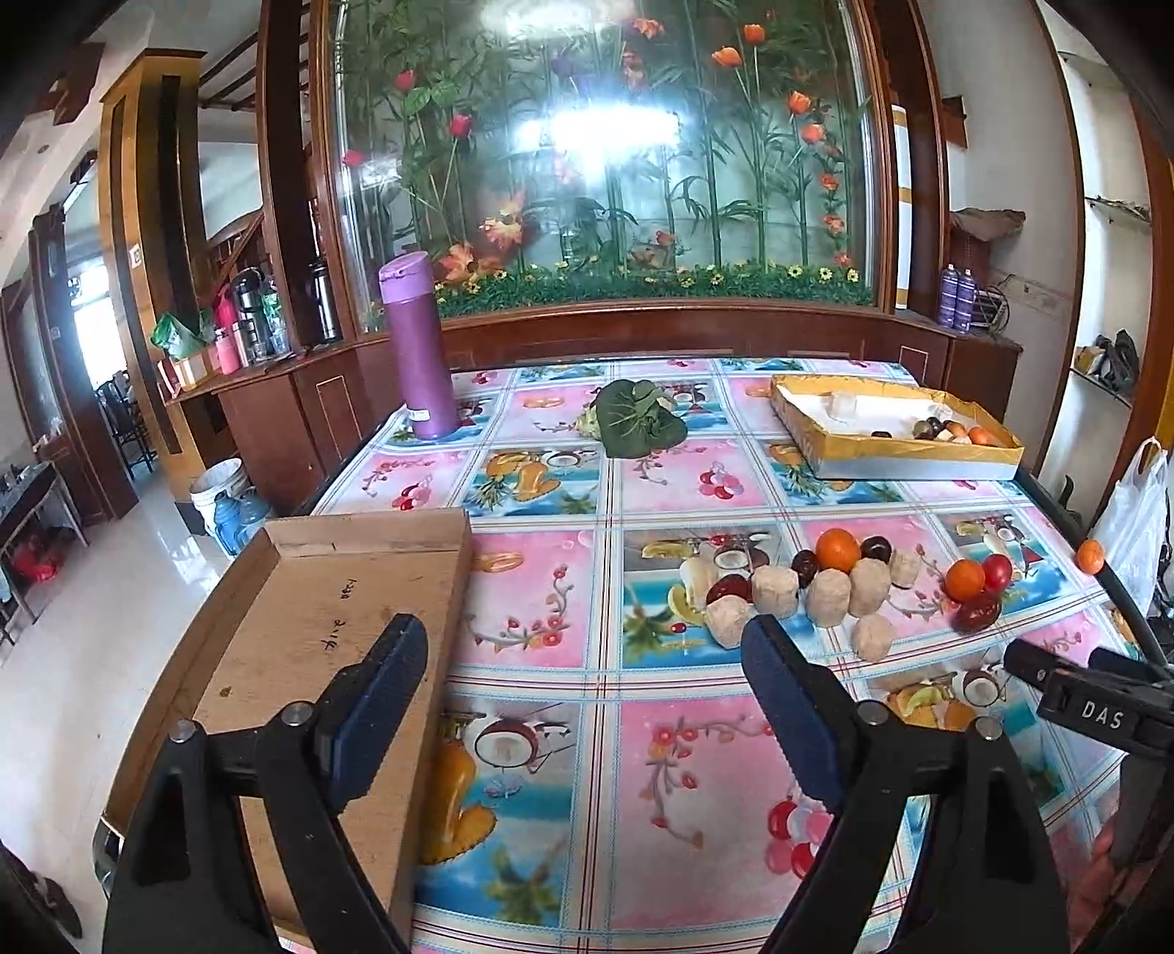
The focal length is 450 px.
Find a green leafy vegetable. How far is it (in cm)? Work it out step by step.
Position in the image: (639, 423)
Edges: (625, 379), (650, 454)
Apparent size = sqrt((650 - 625)**2 + (454 - 379)**2) = 79 px
Real size ~ 8.0 cm
Depth = focal length * real size / apparent size = 450 * 8.0 / 79 = 45.6 cm
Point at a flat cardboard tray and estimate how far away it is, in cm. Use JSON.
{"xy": [317, 630], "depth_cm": 27.2}
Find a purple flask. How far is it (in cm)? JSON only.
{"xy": [419, 359], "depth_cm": 47.6}
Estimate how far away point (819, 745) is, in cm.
6.4
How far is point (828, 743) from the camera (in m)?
0.062
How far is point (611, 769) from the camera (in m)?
0.192
